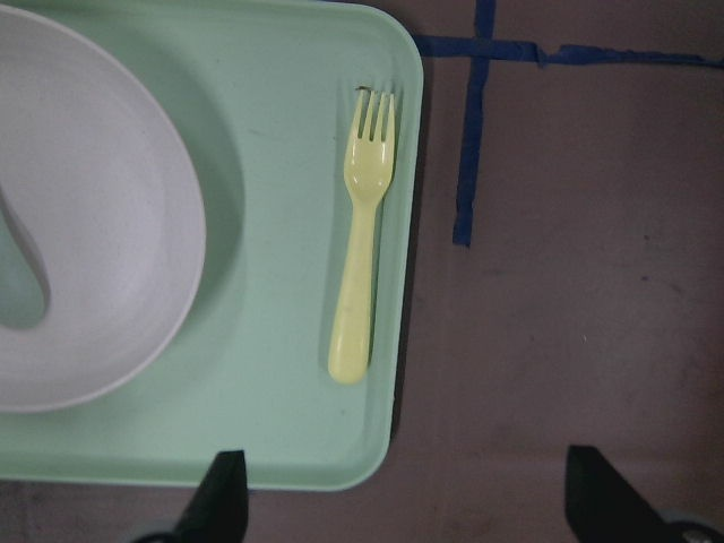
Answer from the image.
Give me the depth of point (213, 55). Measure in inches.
10.3
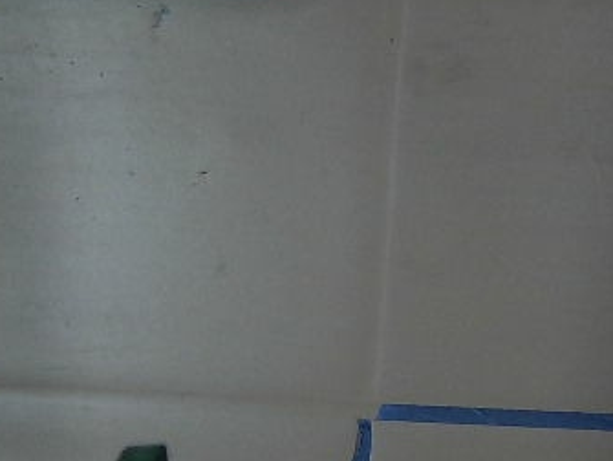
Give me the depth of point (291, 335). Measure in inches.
18.2
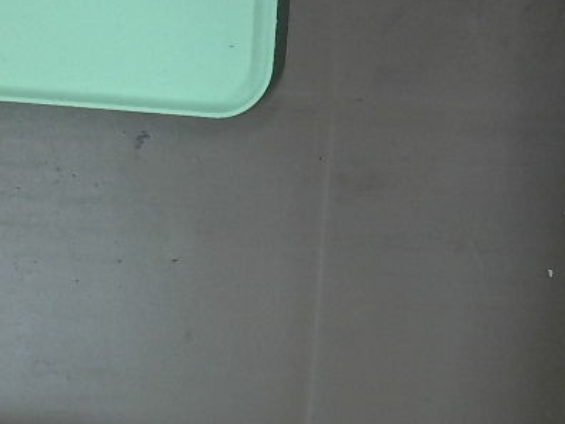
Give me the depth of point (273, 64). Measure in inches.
16.6
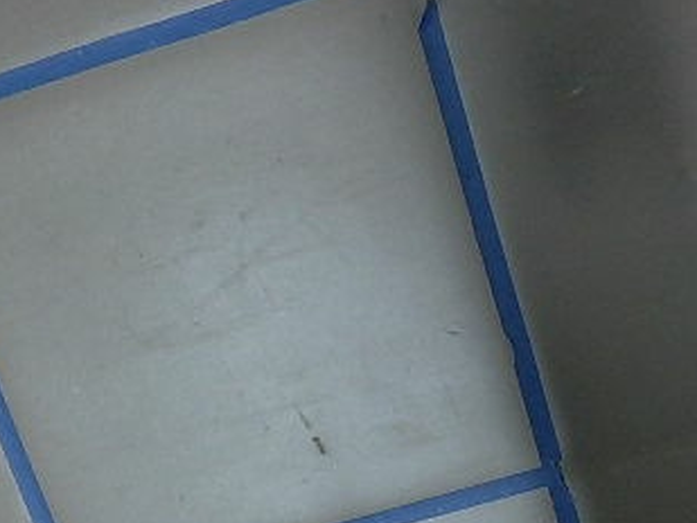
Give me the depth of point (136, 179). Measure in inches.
18.8
